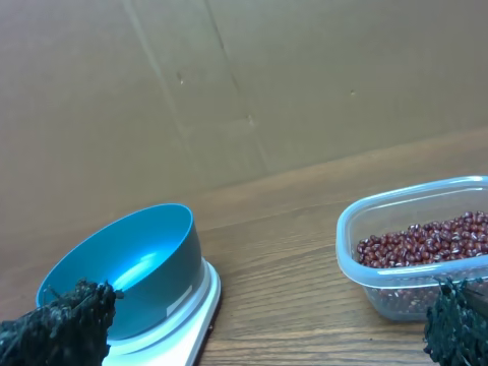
> Which half of the photo could be discarded by mistake without losing the blue bowl located at (x=141, y=254), left or right?
right
> Sharing only one half of the picture, right or left, which half would mostly leave out the blue bowl located at (x=141, y=254)?
right
> If you covered the right half of this photo with your hand, would most of the white scale located at (x=169, y=345) still be visible?
yes
